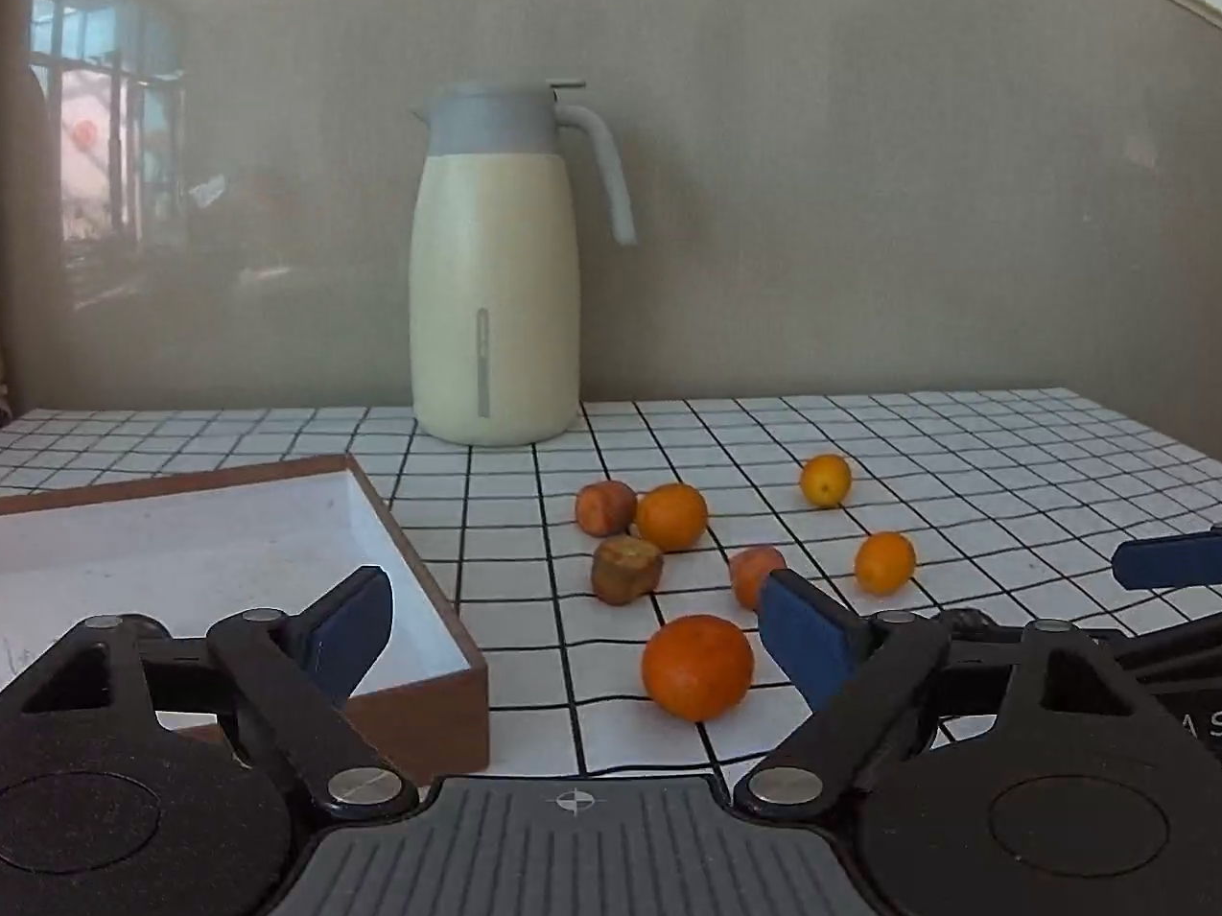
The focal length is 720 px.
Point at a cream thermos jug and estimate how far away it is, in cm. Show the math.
Position in the image: (493, 230)
Opposite edges: (521, 84), (521, 442)
Span in the image = 442 - 84 = 358 px
True span ~ 26.3 cm
Distance from the camera = focal length * true span / span in the image = 720 * 26.3 / 358 = 52.9 cm
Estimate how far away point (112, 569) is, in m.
0.324
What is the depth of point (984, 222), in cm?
66.3
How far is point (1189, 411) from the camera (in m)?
0.765
